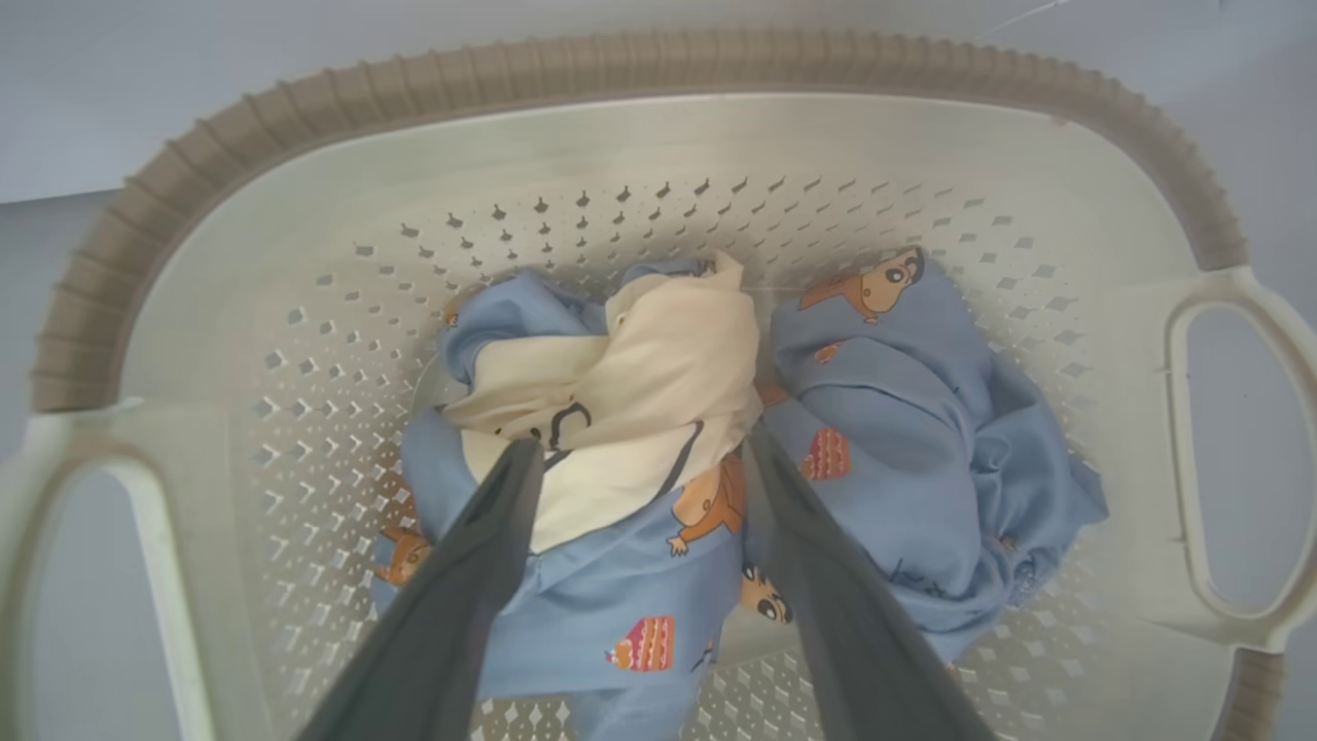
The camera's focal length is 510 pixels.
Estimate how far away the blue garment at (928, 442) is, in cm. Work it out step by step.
True size ≈ 12.5 cm
Edges: (813, 291), (1037, 586)
Size in the image = √((1037 - 813)² + (586 - 291)²) = 370 px
Distance = focal length · true size / size in the image = 510 · 12.5 / 370 = 17.2 cm
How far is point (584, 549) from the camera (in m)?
0.143
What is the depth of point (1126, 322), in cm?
15.0
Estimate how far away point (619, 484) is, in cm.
14.4
